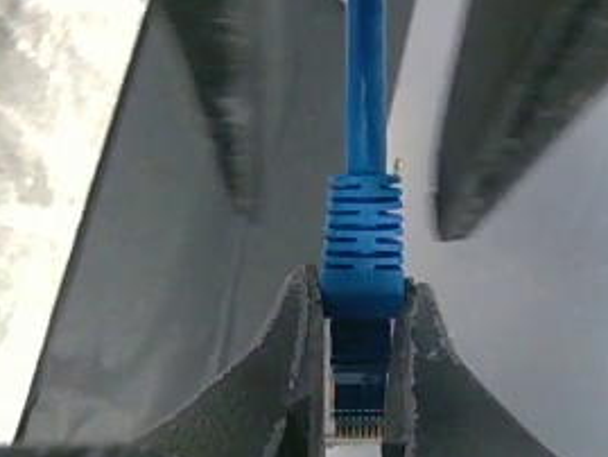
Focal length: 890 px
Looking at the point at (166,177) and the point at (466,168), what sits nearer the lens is the point at (466,168).
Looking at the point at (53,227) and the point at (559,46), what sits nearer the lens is the point at (559,46).
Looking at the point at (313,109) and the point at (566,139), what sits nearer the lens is the point at (313,109).
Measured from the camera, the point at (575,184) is 45.8 centimeters away.
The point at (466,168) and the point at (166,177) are 28.3 centimeters apart.
